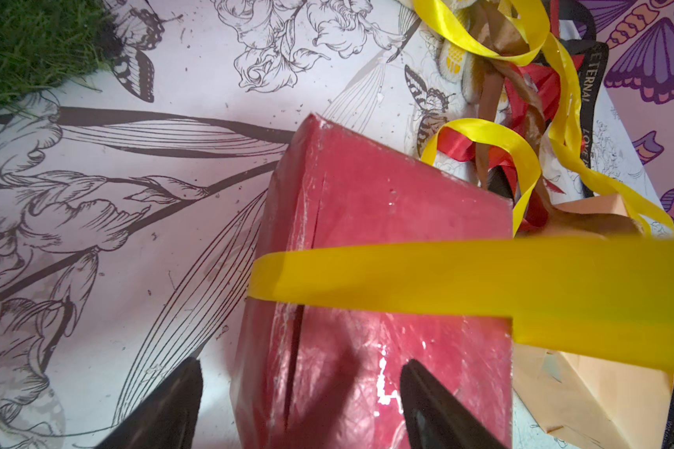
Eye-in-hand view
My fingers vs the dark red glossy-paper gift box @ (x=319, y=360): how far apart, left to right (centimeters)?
right by 0.6
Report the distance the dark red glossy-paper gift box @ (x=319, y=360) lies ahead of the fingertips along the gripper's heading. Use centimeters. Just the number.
0.7
